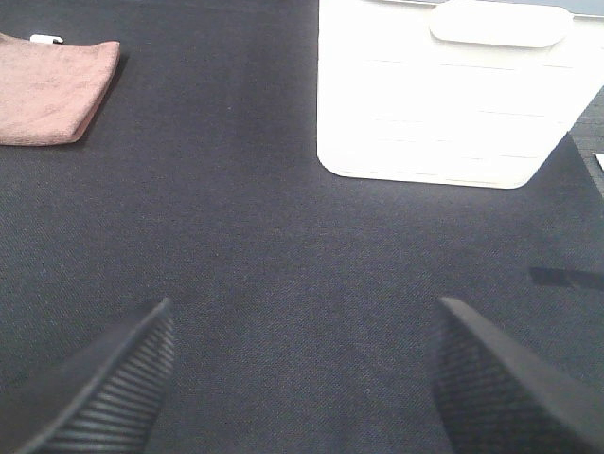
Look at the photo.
- distance the surface at (407, 24) to the surface at (469, 169): 17.0 cm
- distance the surface at (446, 109) to the surface at (134, 248): 28.0 cm
- distance the surface at (388, 114) to the surface at (119, 272): 25.4 cm
- range to the surface at (388, 114): 38.4 cm
- depth order the surface at (407, 24) vs the surface at (317, 269) - farther: the surface at (317, 269)
- nearer of the surface at (469, 169) and the surface at (446, 109): the surface at (446, 109)
- the surface at (134, 248) camera range: 40.3 cm
- the surface at (119, 272) camera distance: 38.8 cm
